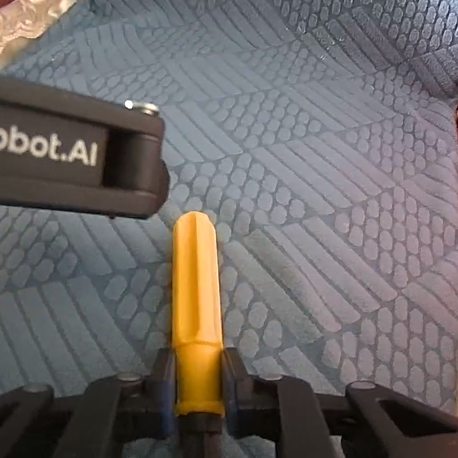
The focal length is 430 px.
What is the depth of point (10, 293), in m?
0.190
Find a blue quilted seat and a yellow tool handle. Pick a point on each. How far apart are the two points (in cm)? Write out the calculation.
Blue quilted seat: at (300, 43), depth ≈ 32.0 cm
Yellow tool handle: at (195, 265), depth ≈ 15.5 cm
Difference in the image plane ≈ 20.5 cm
Depth difference = 32.0 - 15.5 = 16.5 cm
Distance = sqrt(difference in the image plane^2 + depth difference^2) = sqrt(20.5^2 + 16.5^2) = 26.3 cm
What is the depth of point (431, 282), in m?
0.201
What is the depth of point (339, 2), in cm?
28.5
